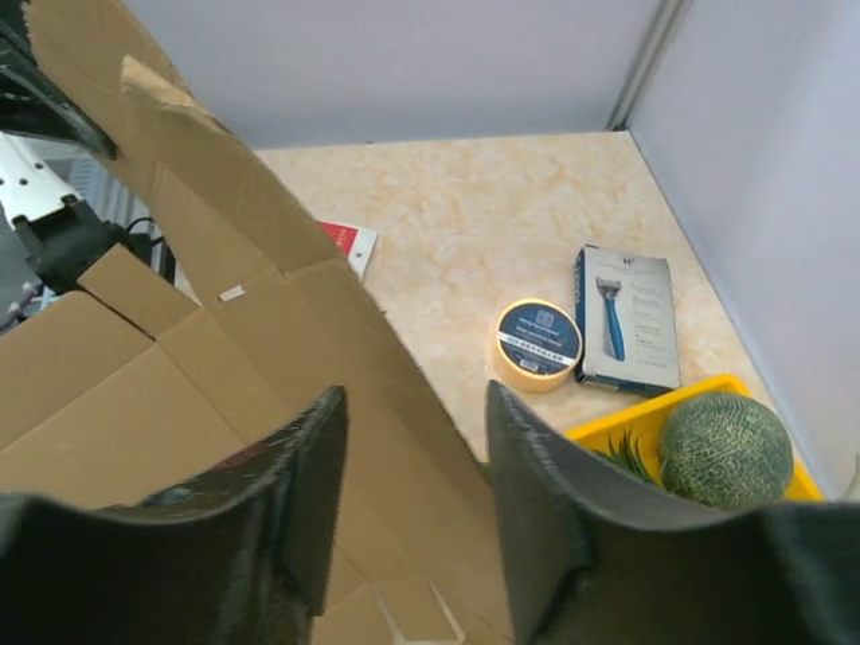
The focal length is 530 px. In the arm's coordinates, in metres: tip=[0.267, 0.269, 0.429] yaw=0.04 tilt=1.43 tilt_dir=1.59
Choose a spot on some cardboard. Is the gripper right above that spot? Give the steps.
Cardboard: at (136, 386)
Where the gripper would land: (371, 575)
Error right in the picture ≈ -0.159 m
Error up in the picture ≈ 0.081 m
Picture right, in the arm's axes = (cos(yaw), sin(yaw)) = (cos(0.04), sin(0.04)) = (0.999, 0.040)
Picture up, in the arm's axes = (-sin(yaw), cos(yaw)) = (-0.040, 0.999)
Move = error right * picture right + error up * picture up = -0.159 * (0.999, 0.040) + 0.081 * (-0.040, 0.999) = (-0.162, 0.075) m
Goal = tip + move = (0.267, 0.269) + (-0.162, 0.075) = (0.105, 0.344) m
Length of the move = sqrt((-0.162)^2 + 0.075^2) = 0.179 m
Lined up (within 0.02 m)? 0.179 >= 0.02, so no
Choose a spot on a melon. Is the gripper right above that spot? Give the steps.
Melon: at (723, 446)
Where the gripper would land: (371, 575)
Error right in the picture ≈ 0.312 m
Error up in the picture ≈ 0.095 m
Picture right, in the arm's axes = (cos(yaw), sin(yaw)) = (cos(0.04), sin(0.04)) = (0.999, 0.040)
Picture up, in the arm's axes = (-sin(yaw), cos(yaw)) = (-0.040, 0.999)
Move = error right * picture right + error up * picture up = 0.312 * (0.999, 0.040) + 0.095 * (-0.040, 0.999) = (0.308, 0.107) m
Goal = tip + move = (0.267, 0.269) + (0.308, 0.107) = (0.575, 0.376) m
Length of the move = sqrt(0.308^2 + 0.107^2) = 0.326 m
Lined up (within 0.02 m)? 0.326 >= 0.02, so no
